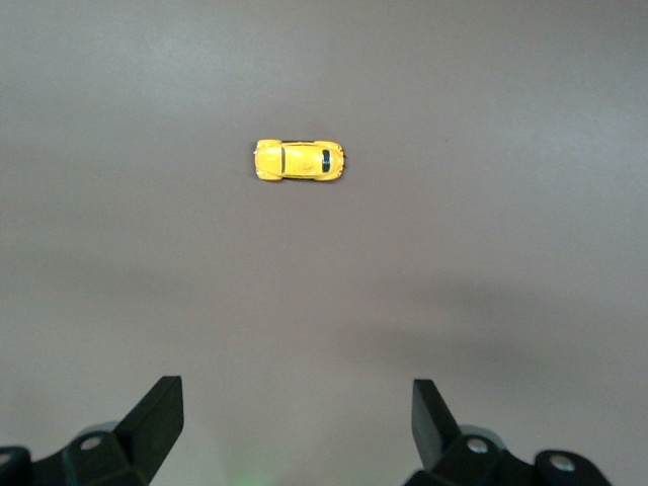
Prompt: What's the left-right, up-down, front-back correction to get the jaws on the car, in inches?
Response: You'd move 1.6 in left, 4.9 in up and 12.1 in forward.

